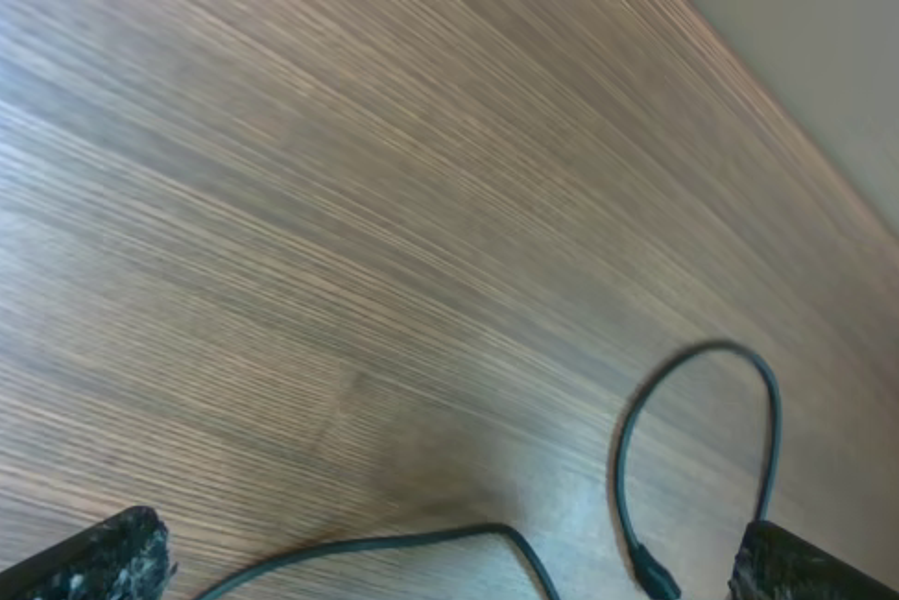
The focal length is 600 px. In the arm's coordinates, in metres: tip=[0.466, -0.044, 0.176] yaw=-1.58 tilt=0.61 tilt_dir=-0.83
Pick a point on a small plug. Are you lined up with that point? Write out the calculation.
Small plug: at (652, 575)
Where the gripper would land if lowered vertically: (260, 386)
Offset right in the picture ~ 0.240 m
Offset up in the picture ~ -0.135 m
Picture right, in the arm's axes = (cos(yaw), sin(yaw)) = (cos(-1.58), sin(-1.58)) = (-0.009, -1.000)
Picture up, in the arm's axes = (-sin(yaw), cos(yaw)) = (1.000, -0.009)
Move = offset right * picture right + offset up * picture up = 0.240 * (-0.009, -1.000) + (-0.135) * (1.000, -0.009) = (-0.137, -0.239) m
New position = tip + move = (0.466, -0.044) + (-0.137, -0.239) = (0.329, -0.283) m
Length of the move = sqrt((-0.137)**2 + (-0.239)**2) = 0.275 m
Lined up (within 0.02 m)? 0.275 >= 0.02, so no
